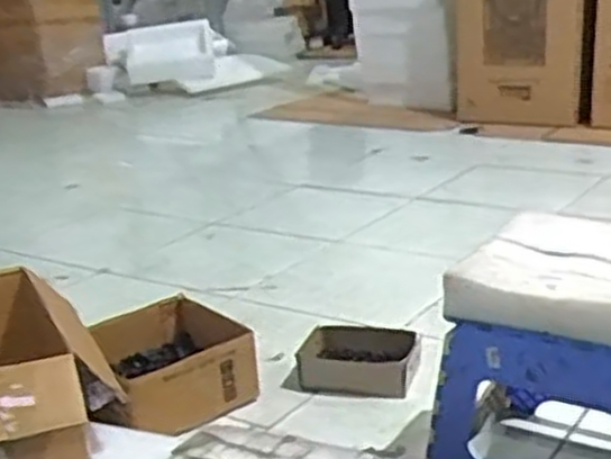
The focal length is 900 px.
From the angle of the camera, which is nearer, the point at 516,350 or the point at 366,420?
the point at 516,350

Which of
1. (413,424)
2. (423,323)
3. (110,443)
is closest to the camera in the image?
(110,443)

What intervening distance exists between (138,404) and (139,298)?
73.1cm

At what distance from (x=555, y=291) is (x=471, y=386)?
0.155m

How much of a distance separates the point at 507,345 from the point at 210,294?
0.963 meters

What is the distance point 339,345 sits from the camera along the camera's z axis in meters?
1.499

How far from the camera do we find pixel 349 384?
1462 millimetres

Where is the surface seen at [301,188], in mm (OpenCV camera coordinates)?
(-12, -125, 2753)

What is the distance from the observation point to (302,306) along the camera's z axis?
5.948ft

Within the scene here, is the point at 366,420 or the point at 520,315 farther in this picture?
the point at 366,420

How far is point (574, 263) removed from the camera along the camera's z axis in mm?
1091

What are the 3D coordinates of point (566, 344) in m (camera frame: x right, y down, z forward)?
(0.294, 0.130, 1.005)

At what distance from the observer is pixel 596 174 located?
2.614 metres

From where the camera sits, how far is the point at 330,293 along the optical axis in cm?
191.5

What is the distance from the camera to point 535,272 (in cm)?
106.2

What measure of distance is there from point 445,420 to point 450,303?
0.149 m

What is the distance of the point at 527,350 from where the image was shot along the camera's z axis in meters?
1.023

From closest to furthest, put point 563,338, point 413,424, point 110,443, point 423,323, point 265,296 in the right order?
1. point 563,338
2. point 110,443
3. point 413,424
4. point 423,323
5. point 265,296

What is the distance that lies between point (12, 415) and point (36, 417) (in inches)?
1.07

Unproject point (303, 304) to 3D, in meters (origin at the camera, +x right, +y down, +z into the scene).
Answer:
(-0.003, 0.152, 1.827)

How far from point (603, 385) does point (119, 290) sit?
125.9 centimetres

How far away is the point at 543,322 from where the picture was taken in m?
1.017

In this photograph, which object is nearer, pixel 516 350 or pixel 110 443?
pixel 516 350
